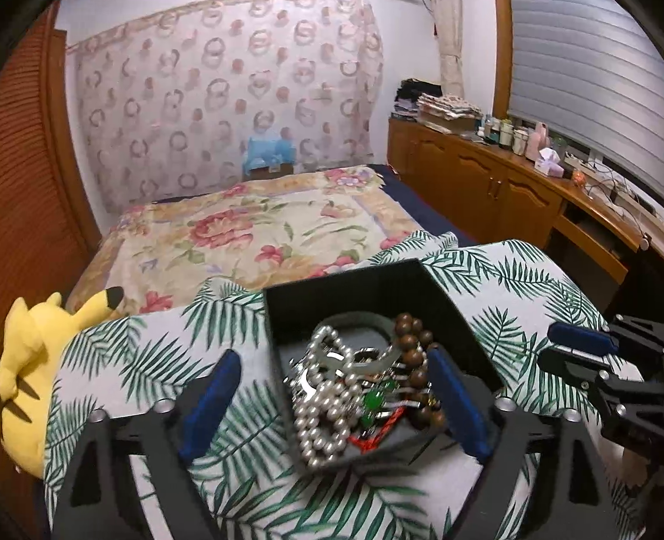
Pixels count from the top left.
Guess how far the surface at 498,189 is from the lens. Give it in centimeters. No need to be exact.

113 cm

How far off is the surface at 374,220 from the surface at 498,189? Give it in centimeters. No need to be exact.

76 cm

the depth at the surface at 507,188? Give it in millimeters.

1073 mm

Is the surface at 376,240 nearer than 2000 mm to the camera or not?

yes

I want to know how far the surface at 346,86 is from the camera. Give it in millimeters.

1610 mm

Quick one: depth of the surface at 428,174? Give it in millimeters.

1663 mm

